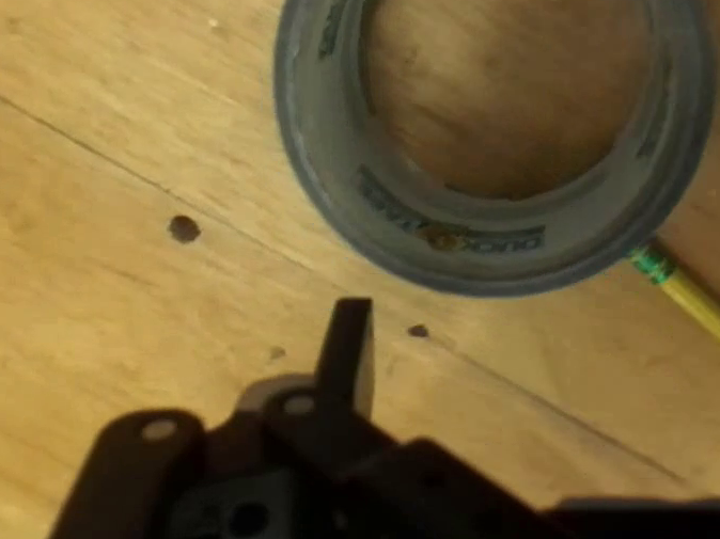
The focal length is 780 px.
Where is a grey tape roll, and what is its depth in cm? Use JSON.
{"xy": [307, 97], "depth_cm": 16.9}
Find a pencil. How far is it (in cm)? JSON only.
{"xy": [718, 315], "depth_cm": 21.6}
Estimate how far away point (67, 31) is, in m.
0.219
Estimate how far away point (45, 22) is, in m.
0.219
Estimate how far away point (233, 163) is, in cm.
22.7
